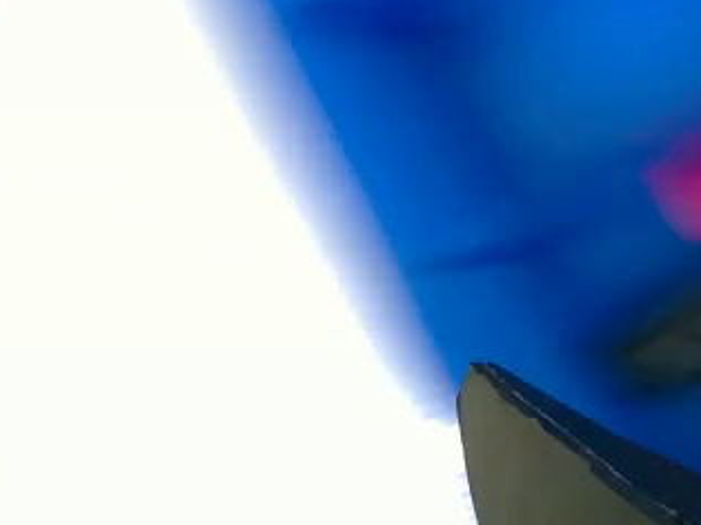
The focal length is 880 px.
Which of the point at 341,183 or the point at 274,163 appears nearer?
the point at 341,183

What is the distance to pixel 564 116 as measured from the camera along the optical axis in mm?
272

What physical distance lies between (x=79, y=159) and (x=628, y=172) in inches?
9.13

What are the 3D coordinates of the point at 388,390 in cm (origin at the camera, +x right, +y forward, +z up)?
(1.3, 30.8, -4.5)

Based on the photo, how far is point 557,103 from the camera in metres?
0.273

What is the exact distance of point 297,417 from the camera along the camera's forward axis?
327 mm

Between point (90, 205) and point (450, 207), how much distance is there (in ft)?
0.607

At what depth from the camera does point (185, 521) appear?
0.355 metres

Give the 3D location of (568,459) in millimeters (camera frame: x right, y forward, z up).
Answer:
(25, 104, -23)

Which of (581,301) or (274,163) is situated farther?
(274,163)

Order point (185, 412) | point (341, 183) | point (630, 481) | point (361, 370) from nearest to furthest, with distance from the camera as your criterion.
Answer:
point (630, 481) < point (341, 183) < point (361, 370) < point (185, 412)

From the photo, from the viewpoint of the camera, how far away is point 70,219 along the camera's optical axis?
0.383 m

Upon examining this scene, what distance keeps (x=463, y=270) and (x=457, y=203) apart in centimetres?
2.7

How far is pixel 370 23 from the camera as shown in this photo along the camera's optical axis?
26.9cm

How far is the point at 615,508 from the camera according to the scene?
91 millimetres

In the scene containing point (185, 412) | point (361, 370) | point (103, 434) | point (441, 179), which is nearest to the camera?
point (441, 179)

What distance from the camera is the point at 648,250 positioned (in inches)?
10.29

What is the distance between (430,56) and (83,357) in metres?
0.204

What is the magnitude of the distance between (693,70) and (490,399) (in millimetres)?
158

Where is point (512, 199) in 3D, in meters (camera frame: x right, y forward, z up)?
(0.049, 0.278, 0.020)

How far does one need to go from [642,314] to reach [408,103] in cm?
9.5

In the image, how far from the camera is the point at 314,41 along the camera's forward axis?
25.3cm

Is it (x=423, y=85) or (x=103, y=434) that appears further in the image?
(x=103, y=434)
